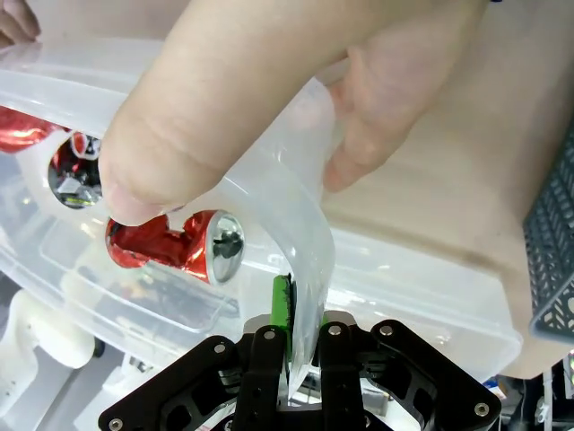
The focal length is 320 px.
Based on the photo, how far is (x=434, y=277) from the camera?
33.8 centimetres

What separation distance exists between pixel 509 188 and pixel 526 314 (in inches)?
8.69

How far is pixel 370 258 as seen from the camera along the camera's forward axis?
362 mm

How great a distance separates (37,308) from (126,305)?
1.943 feet

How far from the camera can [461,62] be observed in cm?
21.4

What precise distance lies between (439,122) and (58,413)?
12.854 feet

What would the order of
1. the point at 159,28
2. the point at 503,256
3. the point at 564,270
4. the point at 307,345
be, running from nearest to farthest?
1. the point at 307,345
2. the point at 564,270
3. the point at 159,28
4. the point at 503,256

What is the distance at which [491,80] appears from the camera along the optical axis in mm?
212

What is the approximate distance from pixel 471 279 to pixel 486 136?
172 mm

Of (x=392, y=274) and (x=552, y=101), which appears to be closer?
(x=552, y=101)

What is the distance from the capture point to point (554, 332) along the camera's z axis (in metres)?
0.206

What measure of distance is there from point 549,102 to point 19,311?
97.3cm

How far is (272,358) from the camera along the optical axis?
9.7 cm

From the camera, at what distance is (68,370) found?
268.3cm

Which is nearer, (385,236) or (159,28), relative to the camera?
(159,28)

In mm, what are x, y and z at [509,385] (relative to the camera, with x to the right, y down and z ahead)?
(1233, 908, 1338)

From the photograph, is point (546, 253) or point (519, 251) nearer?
point (546, 253)

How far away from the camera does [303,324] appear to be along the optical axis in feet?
0.381

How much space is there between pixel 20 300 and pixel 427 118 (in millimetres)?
863

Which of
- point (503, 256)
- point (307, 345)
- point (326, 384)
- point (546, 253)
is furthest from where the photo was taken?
point (503, 256)

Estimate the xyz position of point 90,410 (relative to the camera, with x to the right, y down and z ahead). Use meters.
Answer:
(-0.862, 0.824, 1.061)

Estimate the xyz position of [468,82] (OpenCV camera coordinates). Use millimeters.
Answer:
(149, -115, 222)

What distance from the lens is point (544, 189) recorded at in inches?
9.63
